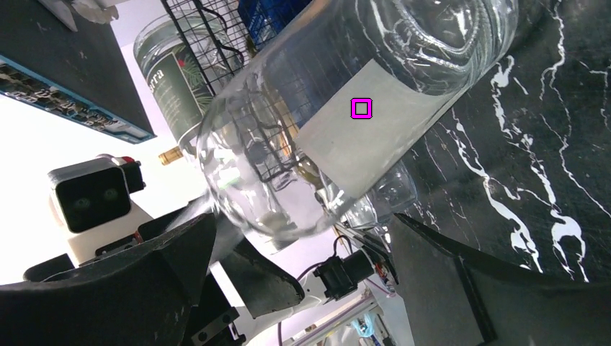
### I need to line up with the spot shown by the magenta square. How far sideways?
right 2.1 cm

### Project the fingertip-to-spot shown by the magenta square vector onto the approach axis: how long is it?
about 0.7 cm

